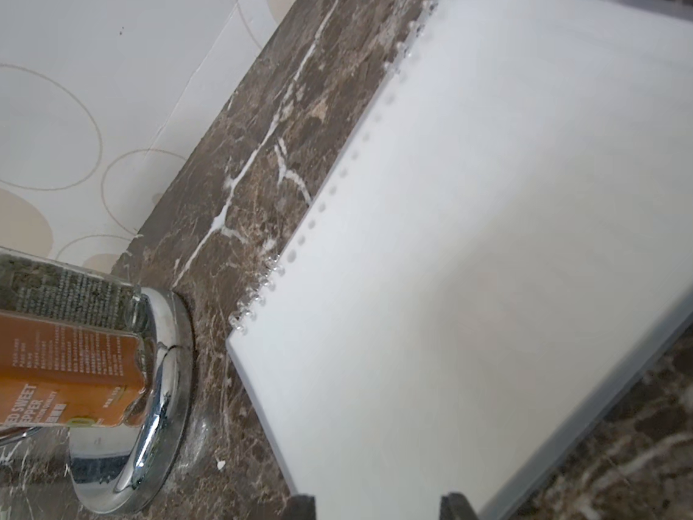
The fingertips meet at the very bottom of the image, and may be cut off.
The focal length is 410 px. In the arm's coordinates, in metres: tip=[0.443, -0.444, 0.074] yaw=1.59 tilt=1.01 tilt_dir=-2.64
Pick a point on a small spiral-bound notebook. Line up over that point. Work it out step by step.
Small spiral-bound notebook: at (593, 136)
Spot straight below the gripper: (469, 500)
Gap right in the picture ≈ 0.057 m
Gap up in the picture ≈ 0.105 m
Picture right, in the arm's axes = (cos(yaw), sin(yaw)) = (cos(1.59), sin(1.59)) = (-0.019, 1.000)
Picture up, in the arm's axes = (-sin(yaw), cos(yaw)) = (-1.000, -0.019)
Move = gap right × picture right + gap up × picture up = 0.057 × (-0.019, 1.000) + 0.105 × (-1.000, -0.019) = (-0.106, 0.055) m
Goal = tip + move = (0.443, -0.444) + (-0.106, 0.055) = (0.337, -0.389) m
Distance to move = √((-0.106)² + 0.055²) = 0.119 m
Lined up before moving (within 0.02 m)? 0.119 ≥ 0.02, so no
